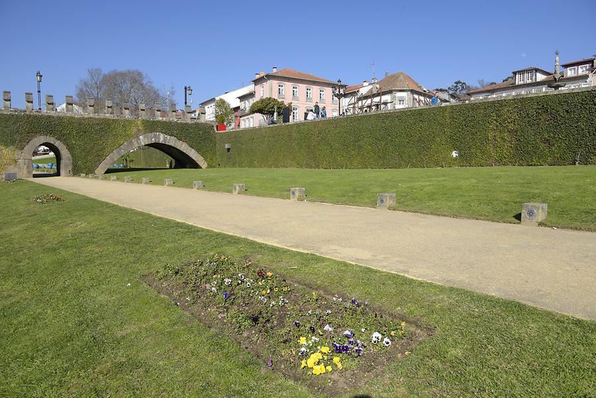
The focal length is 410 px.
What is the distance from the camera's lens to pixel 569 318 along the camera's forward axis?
134 inches

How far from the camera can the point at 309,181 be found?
1747 centimetres

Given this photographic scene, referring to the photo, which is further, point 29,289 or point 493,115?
point 493,115

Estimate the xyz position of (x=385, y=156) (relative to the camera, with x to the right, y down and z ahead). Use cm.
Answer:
(526, -254, 2464)

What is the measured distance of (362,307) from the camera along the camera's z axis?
388 cm

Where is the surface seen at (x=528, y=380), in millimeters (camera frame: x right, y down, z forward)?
(1499, 1179, 2672)

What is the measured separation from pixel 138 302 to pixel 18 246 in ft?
15.7

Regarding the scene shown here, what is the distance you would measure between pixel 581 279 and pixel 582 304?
3.00 feet

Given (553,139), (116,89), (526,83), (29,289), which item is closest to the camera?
(29,289)

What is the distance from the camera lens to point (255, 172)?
26438 millimetres

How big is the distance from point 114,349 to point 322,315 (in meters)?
1.86

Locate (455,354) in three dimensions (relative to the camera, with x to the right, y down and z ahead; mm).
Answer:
(1155, 1138, 3008)

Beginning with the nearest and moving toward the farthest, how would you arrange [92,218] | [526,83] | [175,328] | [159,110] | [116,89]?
[175,328], [92,218], [159,110], [526,83], [116,89]

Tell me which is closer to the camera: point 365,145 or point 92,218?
point 92,218

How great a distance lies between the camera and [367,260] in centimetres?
548

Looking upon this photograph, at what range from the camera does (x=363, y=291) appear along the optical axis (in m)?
4.24

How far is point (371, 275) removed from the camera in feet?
15.5

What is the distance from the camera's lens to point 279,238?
7.12m

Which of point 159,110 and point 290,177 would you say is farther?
point 159,110

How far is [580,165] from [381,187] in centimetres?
842

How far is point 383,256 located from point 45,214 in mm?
9295

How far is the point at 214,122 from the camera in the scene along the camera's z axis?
144ft

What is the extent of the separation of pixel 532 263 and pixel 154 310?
4598mm
